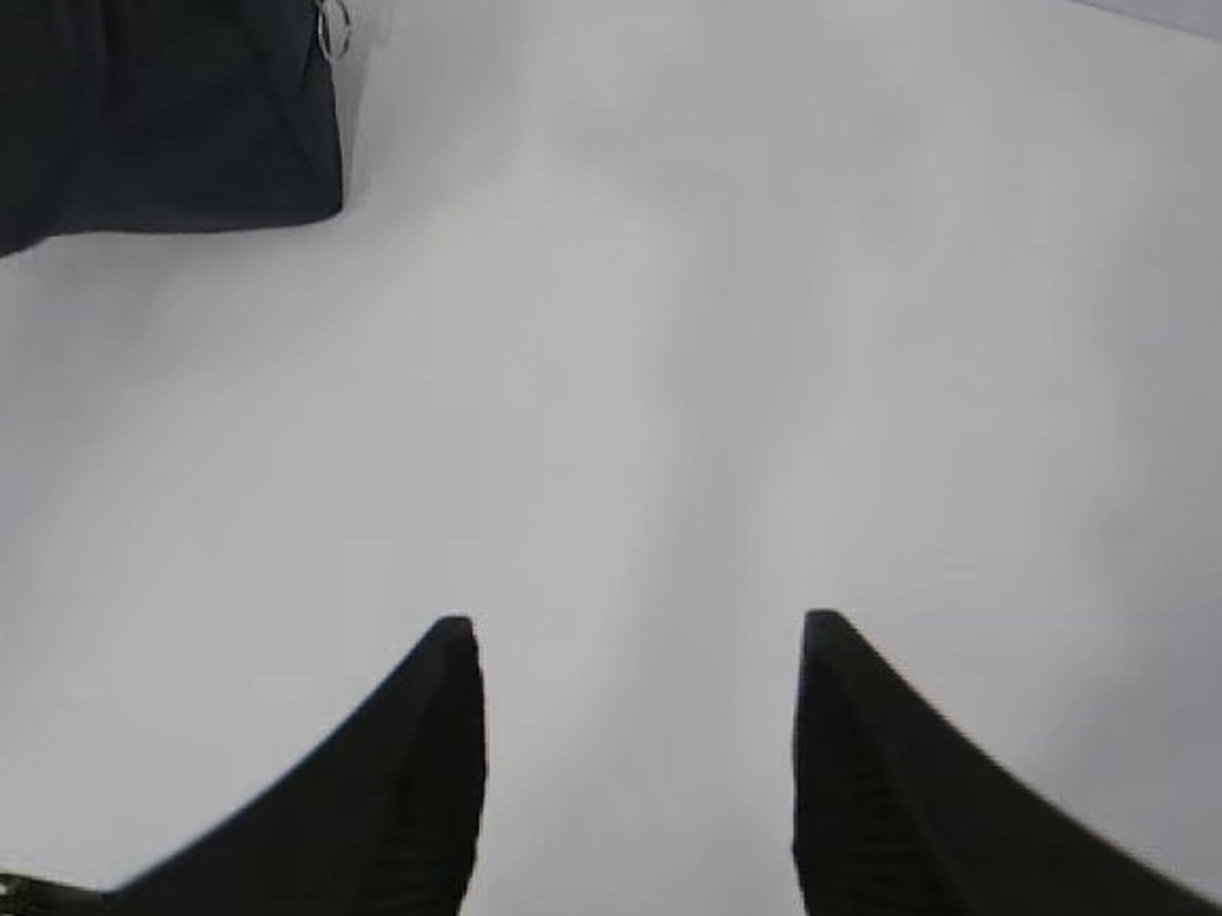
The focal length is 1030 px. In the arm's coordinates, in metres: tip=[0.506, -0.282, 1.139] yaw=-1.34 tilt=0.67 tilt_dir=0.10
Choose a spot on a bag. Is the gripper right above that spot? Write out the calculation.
Bag: pixel (157, 117)
Going straight down, the gripper lands at: (535, 712)
Gap right in the picture ≈ -0.152 m
Gap up in the picture ≈ 0.226 m
Picture right, in the arm's axes = (cos(yaw), sin(yaw)) = (cos(-1.34), sin(-1.34)) = (0.229, -0.973)
Picture up, in the arm's axes = (-sin(yaw), cos(yaw)) = (0.973, 0.229)
Move = gap right · picture right + gap up · picture up = -0.152 · (0.229, -0.973) + 0.226 · (0.973, 0.229) = (0.185, 0.200) m
Goal = tip + move = (0.506, -0.282) + (0.185, 0.200) = (0.691, -0.082) m
Length of the move = √(0.185² + 0.200²) = 0.272 m
Lined up (within 0.02 m)? 0.272 ≥ 0.02, so no
